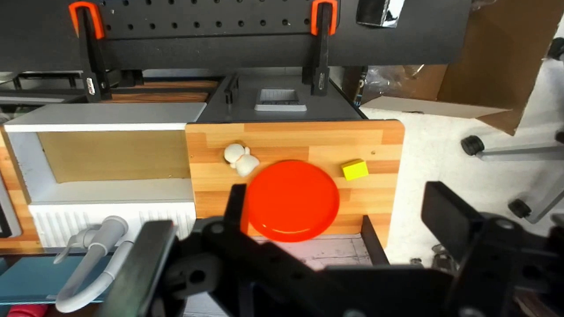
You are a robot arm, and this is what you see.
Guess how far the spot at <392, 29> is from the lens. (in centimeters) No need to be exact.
38 centimeters
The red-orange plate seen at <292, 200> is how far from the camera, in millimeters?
635 millimeters
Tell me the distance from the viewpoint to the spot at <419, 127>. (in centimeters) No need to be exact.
118 centimeters
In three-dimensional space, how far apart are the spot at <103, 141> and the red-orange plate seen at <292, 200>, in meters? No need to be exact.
0.41 meters
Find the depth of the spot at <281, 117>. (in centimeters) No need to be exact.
62 centimeters
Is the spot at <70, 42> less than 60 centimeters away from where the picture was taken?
yep
